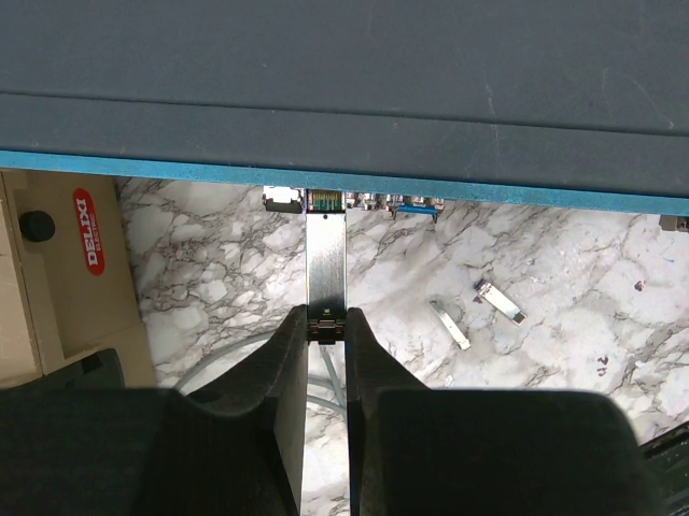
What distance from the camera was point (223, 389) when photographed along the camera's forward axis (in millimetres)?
78

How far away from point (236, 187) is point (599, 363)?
1.319 ft

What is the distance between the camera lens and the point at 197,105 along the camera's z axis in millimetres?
114

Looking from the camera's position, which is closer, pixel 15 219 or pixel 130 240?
pixel 15 219

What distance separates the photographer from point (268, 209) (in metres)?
0.141

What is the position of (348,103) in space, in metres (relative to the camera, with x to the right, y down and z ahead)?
(0.000, -0.042, 0.112)

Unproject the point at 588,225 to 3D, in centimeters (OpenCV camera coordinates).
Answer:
(23.0, -3.7, 40.1)

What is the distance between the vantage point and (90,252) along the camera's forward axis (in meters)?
0.376

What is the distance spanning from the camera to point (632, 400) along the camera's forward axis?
0.411 m

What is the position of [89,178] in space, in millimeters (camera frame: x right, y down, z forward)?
(-242, -79, 391)

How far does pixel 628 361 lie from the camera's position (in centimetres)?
40.8

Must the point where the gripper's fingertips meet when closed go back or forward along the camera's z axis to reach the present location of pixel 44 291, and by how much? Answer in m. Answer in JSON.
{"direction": "forward", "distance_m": 0.139}

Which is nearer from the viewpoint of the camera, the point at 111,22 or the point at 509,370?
the point at 111,22

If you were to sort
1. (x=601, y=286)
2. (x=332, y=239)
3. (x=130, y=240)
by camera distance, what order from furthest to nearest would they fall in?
1. (x=130, y=240)
2. (x=601, y=286)
3. (x=332, y=239)

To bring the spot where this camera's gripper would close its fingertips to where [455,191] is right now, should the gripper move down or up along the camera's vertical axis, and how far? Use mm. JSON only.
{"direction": "up", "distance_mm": 38}

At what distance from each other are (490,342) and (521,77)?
0.350 metres

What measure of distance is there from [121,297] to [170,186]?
122 mm

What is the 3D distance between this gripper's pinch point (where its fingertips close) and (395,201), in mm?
50

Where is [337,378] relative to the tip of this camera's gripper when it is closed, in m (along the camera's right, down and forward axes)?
(-0.004, 0.100, 0.284)

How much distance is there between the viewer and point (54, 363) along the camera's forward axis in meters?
0.284

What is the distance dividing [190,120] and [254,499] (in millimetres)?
95

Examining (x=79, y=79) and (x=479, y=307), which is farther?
(x=479, y=307)

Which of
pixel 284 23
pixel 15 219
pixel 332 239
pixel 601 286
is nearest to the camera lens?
pixel 284 23

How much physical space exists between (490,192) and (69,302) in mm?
348

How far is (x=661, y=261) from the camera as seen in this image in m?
0.397

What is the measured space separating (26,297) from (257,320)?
0.681 feet

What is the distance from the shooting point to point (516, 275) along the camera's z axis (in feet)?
1.349
